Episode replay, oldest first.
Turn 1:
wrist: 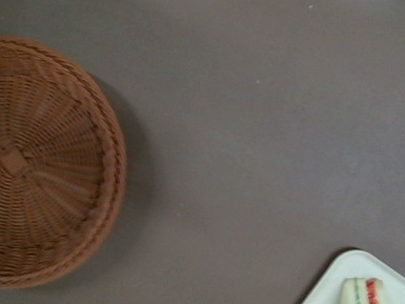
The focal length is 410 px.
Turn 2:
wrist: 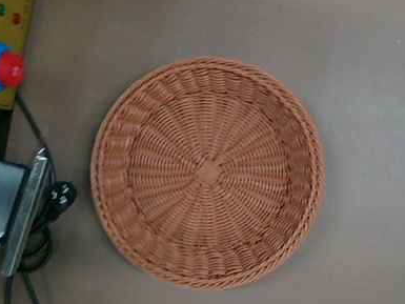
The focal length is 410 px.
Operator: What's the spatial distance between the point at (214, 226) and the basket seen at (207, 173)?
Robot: about 7.3 centimeters
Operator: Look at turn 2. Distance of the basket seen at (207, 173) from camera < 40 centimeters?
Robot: nope
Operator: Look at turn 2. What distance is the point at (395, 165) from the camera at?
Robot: about 54.9 centimeters
